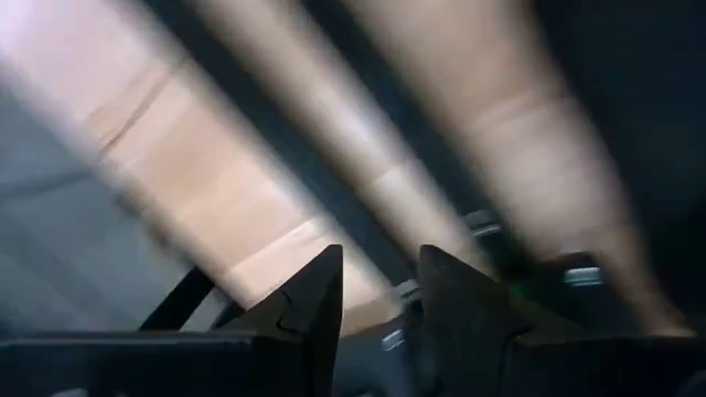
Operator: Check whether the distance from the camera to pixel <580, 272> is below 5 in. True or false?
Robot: false
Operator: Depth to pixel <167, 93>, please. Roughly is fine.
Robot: The depth is 7 in.
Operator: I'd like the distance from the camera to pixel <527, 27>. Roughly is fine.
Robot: Around 5 in.
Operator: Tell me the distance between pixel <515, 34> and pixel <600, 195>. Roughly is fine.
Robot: About 3 in apart.
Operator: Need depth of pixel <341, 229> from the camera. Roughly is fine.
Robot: It's roughly 8 in from the lens.
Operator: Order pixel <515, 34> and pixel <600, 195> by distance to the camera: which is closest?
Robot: Pixel <515, 34> is closest.
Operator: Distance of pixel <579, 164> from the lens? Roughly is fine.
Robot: About 6 in from the camera.
